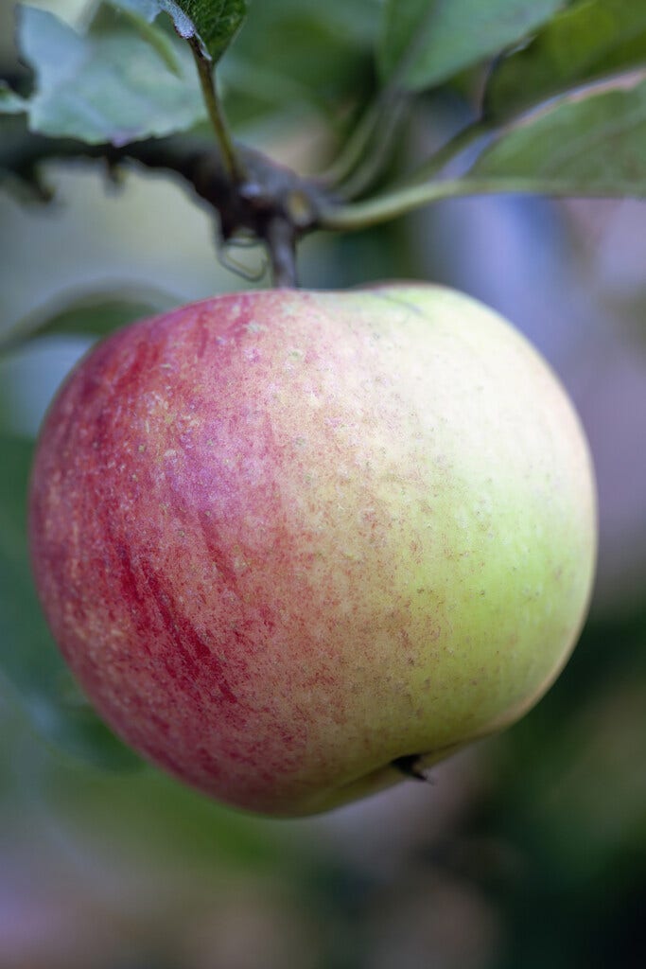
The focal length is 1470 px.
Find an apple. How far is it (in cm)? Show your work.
Position in the image: (313, 536)
Opposite edges: (38, 582), (592, 489)
Size in the image = √((592 - 38)² + (582 - 489)²) = 562 px
True size ≈ 7.5 cm
Distance = focal length · true size / size in the image = 1470 · 7.5 / 562 = 19.6 cm
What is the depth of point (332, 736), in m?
0.196
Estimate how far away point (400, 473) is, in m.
0.189
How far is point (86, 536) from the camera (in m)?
0.200
